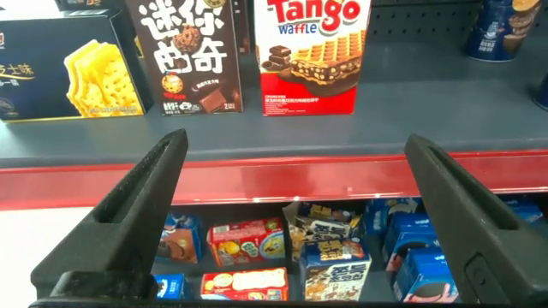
Question: At what distance from the camera does the point at <195, 274> appear? Use metres.
Answer: 0.578 meters

Question: At what distance from the camera does the point at <373, 69> appear? Use metres.
Answer: 0.399 meters

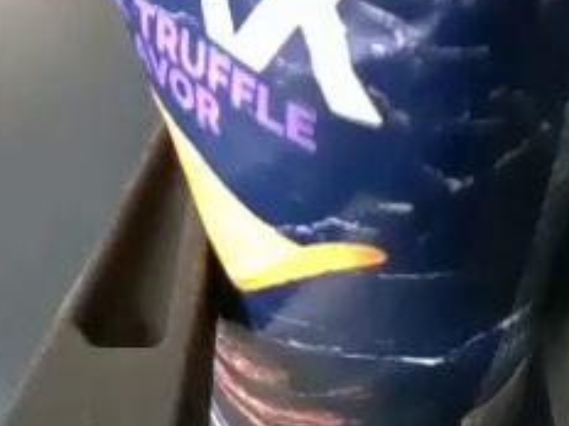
Question: At what distance from the camera does the point at <23, 228> appear? Use metres.
Answer: 0.213 meters

Question: At what distance from the camera does the point at <349, 133> appear? Use metres.
Answer: 0.065 meters

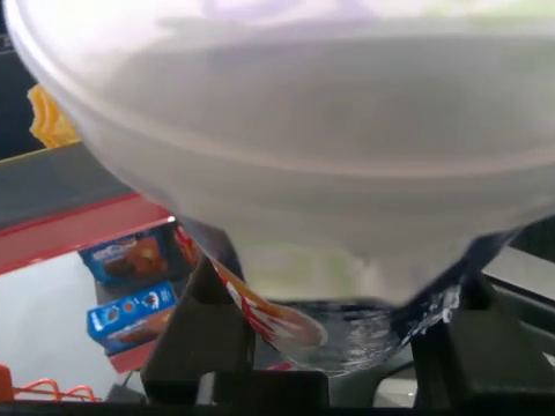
Question: At what distance from the camera does the point at <106, 201> appear? Use metres.
Answer: 0.368 meters

Question: At what distance from the camera does the point at <13, 193> appear? Use metres.
Answer: 0.367 meters

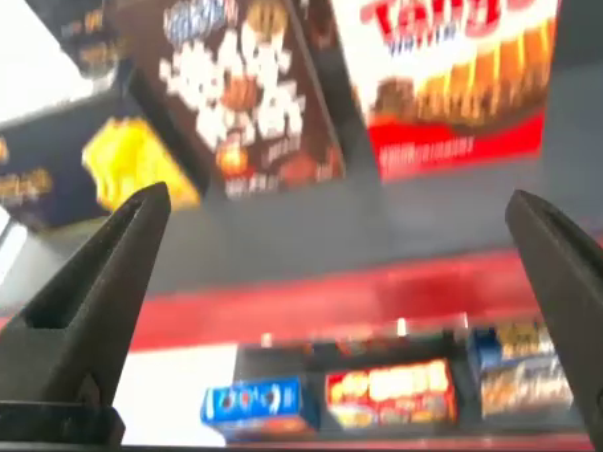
Question: At what distance from the camera does the point at <585, 142> appear? Use metres.
Answer: 0.258 meters

Question: At what distance from the camera does the point at <542, 76> appear? Use metres.
Answer: 0.223 meters

